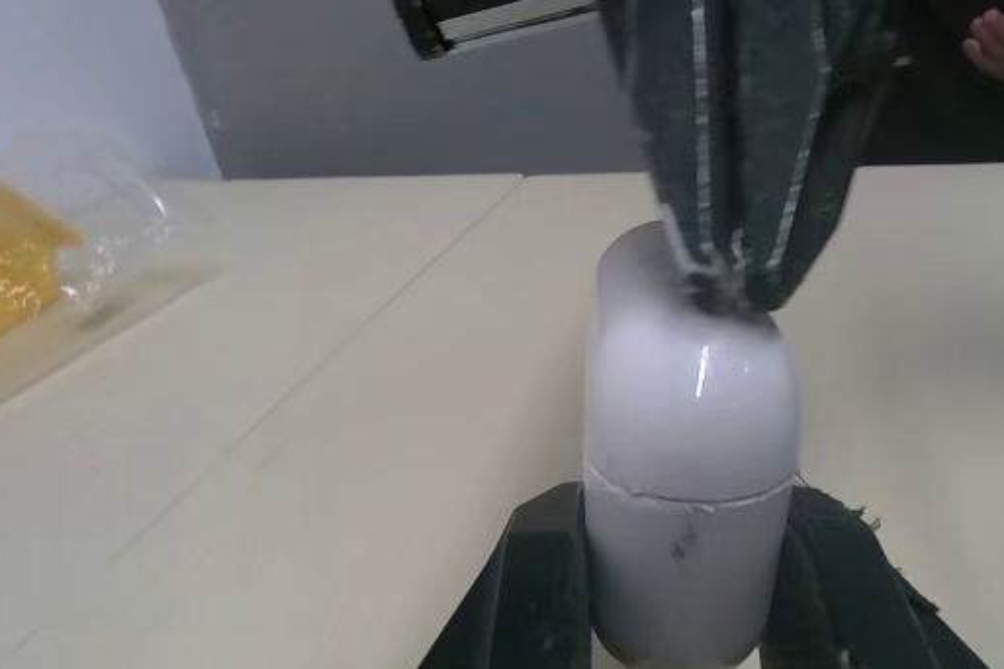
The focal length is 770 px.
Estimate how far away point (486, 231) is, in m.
0.52
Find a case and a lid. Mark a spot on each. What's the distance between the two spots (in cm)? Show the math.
Case: at (685, 497), depth ≈ 6.7 cm
Lid: at (689, 390), depth ≈ 6.6 cm
Difference across the image ≈ 0.9 cm
Depth difference = 6.7 − 6.6 = 0.1 cm
Total distance = √(difference across the image² + depth difference²) = √(0.9² + 0.1²) = 0.9 cm
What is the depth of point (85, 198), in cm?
47.9
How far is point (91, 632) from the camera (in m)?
0.24
